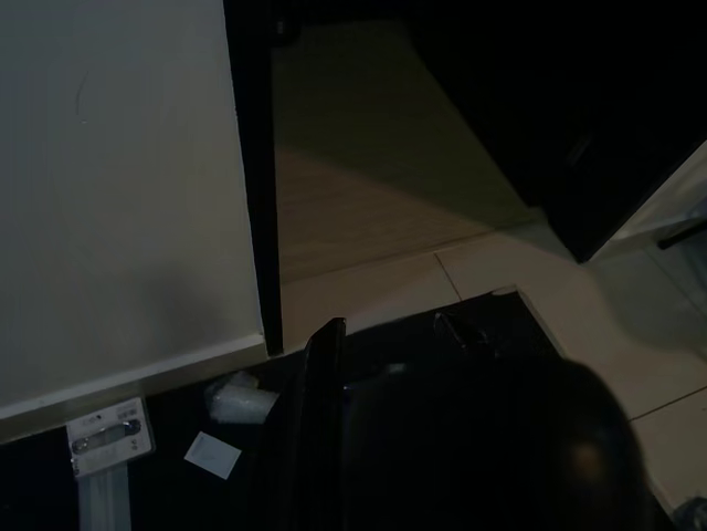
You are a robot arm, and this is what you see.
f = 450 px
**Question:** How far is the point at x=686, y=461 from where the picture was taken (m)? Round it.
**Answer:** 0.87

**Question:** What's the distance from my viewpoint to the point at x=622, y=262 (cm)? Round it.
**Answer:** 114

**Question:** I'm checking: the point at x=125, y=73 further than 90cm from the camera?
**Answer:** Nope

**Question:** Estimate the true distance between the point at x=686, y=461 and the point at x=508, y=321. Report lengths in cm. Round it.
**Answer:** 42

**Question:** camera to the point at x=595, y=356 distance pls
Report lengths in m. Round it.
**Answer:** 0.98

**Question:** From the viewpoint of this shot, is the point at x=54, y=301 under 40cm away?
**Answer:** Nope

